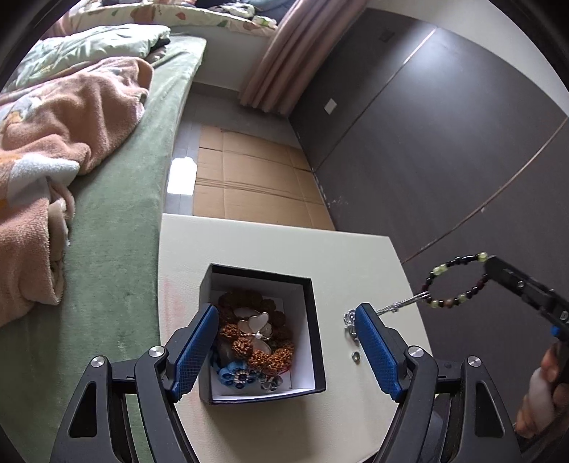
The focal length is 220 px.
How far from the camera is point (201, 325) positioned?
89 millimetres

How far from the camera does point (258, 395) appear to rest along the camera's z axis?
158 mm

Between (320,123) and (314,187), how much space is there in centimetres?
43.6

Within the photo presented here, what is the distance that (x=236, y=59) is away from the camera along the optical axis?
115.6 cm

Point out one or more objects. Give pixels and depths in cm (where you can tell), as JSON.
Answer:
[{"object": "black jewelry box", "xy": [315, 321], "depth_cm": 19.5}, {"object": "cream table", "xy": [276, 244], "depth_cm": 29.7}, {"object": "dark wall", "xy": [446, 139], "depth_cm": 60.0}, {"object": "small ring", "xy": [354, 355]}, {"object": "silver chain", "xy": [402, 304]}]

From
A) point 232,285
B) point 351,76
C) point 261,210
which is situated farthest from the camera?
point 351,76

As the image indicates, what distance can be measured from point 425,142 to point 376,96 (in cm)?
39.4

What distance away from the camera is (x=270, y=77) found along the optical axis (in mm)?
1196

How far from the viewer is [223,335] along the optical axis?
6.52 inches

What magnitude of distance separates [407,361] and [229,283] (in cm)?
16.4

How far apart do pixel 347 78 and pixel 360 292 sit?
4.188 ft

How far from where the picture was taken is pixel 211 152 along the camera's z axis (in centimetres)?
101.0

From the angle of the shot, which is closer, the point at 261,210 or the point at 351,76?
the point at 261,210

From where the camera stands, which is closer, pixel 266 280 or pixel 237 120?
pixel 266 280

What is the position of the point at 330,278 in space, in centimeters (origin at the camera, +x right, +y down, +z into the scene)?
(6.6, 6.6, 30.9)

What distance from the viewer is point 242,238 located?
276 mm

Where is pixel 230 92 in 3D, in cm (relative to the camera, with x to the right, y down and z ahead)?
(-38.8, -101.3, 135.6)

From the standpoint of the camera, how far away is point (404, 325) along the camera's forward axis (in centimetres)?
32.3
